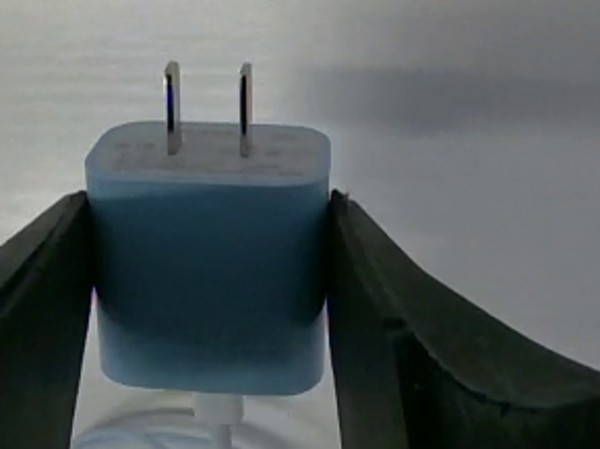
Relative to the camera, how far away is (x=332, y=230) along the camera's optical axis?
0.133 meters

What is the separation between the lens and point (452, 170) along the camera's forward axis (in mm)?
201

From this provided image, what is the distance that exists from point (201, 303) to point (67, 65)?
0.102 m

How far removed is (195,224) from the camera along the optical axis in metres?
0.135

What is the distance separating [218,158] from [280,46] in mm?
69

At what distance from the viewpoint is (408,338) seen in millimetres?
86

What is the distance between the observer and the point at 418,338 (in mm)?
86

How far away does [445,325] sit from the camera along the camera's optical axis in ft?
0.296

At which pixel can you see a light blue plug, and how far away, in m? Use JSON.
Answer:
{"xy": [210, 253], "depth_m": 0.137}

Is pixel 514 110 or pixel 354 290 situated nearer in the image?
pixel 354 290

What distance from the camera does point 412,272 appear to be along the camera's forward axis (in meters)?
0.108

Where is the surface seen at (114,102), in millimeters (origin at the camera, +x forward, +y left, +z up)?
(214, 50, 33)

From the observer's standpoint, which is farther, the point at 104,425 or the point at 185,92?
the point at 104,425

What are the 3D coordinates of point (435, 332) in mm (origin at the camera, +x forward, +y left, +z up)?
(88, -14, -11)

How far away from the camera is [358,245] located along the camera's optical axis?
117 millimetres

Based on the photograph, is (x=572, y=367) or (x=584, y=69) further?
(x=584, y=69)

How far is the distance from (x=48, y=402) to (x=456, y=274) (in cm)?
12.3

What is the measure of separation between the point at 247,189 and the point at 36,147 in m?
0.115
